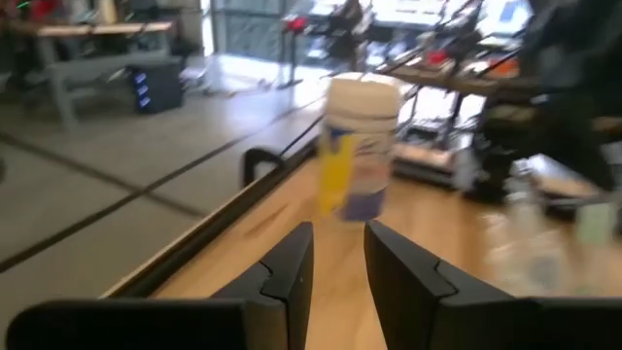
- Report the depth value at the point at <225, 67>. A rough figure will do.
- ~5.0 m
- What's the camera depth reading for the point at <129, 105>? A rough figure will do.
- ~3.5 m
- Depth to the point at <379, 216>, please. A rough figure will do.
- ~0.5 m
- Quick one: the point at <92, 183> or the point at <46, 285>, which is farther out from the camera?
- the point at <92, 183>
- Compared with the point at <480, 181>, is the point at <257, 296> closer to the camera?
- yes
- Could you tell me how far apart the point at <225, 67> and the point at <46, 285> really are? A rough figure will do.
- ~4.3 m
